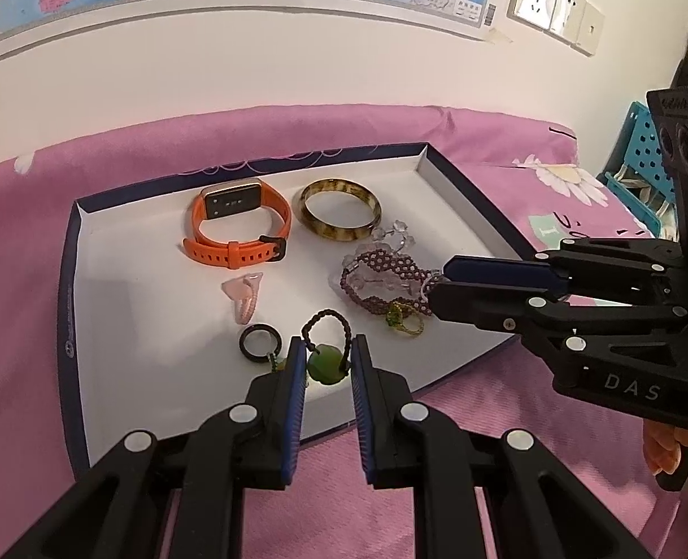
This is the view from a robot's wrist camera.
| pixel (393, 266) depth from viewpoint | 21.4 cm |
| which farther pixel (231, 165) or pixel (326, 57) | pixel (326, 57) |
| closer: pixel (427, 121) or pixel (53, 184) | pixel (53, 184) |
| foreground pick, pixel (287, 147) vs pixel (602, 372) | pixel (602, 372) |
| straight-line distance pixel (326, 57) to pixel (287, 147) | 9.4 cm |
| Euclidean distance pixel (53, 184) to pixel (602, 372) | 35.8 cm |
